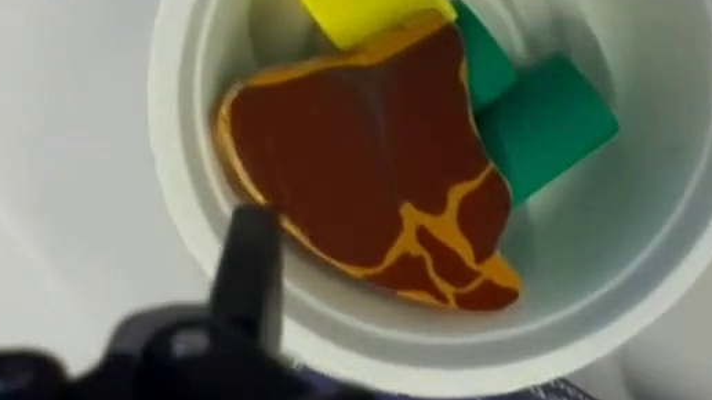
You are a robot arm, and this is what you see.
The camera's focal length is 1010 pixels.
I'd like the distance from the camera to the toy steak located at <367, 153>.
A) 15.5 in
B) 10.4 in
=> B
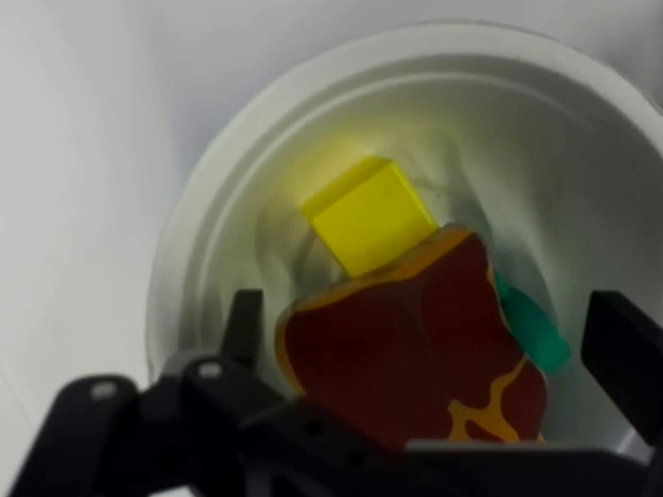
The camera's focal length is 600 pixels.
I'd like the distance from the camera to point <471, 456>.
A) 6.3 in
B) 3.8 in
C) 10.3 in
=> B
